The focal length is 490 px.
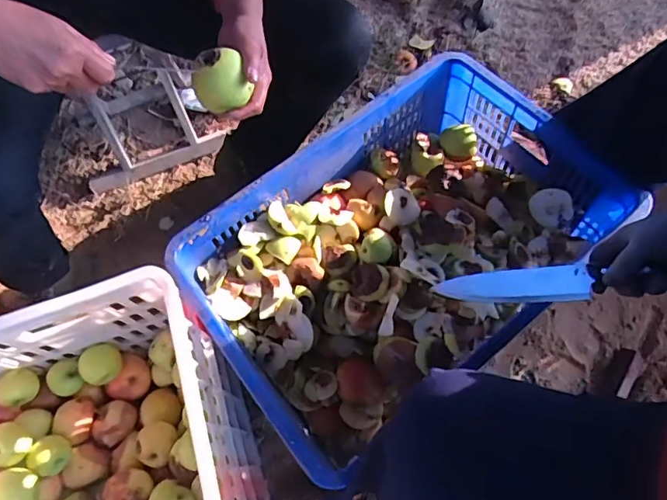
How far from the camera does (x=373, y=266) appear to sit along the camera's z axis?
765 mm

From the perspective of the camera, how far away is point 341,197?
2.837 ft

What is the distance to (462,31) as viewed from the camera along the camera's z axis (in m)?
1.196

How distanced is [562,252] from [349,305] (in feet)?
1.198

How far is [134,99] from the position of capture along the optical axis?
1.160 meters

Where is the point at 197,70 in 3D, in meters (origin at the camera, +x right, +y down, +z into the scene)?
(-0.164, -0.217, 0.585)

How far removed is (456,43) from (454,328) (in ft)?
2.551

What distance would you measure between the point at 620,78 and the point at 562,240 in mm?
263

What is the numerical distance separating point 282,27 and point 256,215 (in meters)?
0.298

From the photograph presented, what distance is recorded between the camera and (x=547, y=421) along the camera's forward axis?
0.435 metres

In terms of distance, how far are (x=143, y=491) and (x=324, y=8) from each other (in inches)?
29.40

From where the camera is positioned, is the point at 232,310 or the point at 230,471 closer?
the point at 230,471

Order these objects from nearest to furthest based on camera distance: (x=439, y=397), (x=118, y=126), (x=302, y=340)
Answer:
(x=439, y=397)
(x=302, y=340)
(x=118, y=126)

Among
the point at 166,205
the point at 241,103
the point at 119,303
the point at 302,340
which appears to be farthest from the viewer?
the point at 166,205

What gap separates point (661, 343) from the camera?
0.868 meters

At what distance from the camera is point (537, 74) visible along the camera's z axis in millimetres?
1114

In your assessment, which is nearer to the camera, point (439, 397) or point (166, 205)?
point (439, 397)

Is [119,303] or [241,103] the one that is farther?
[119,303]

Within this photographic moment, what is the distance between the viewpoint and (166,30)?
0.729 m

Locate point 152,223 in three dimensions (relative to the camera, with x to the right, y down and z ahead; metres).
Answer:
(-0.385, -0.058, 1.043)

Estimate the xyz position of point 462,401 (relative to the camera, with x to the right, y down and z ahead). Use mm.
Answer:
(106, 123, 406)

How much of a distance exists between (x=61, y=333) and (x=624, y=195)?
2.749ft

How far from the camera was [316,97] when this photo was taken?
29.98 inches
